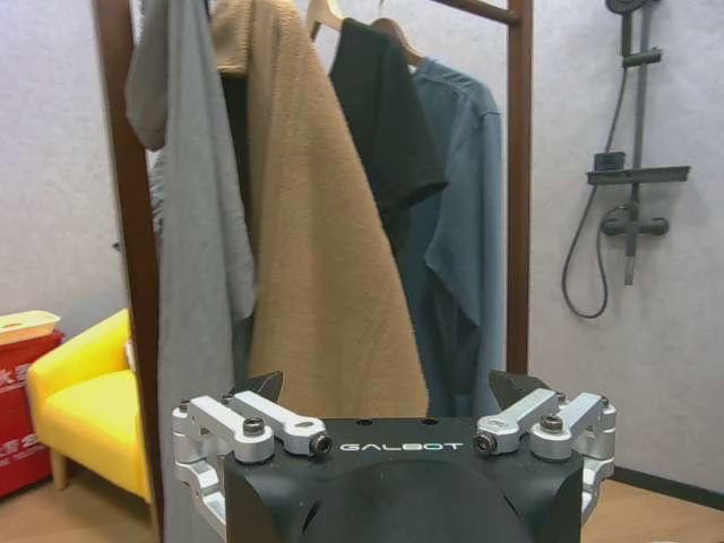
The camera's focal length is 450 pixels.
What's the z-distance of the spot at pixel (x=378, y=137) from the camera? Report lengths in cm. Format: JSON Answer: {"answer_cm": 50}
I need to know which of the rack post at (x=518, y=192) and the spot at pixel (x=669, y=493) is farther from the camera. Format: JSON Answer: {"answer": "spot at pixel (x=669, y=493)"}
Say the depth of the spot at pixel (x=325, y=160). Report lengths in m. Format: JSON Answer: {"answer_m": 0.40}
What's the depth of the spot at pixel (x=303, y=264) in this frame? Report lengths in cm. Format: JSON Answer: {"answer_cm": 40}
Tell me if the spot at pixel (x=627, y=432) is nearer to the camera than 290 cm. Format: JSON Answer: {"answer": true}
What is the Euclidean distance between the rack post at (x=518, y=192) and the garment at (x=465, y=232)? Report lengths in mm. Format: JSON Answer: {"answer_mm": 389}
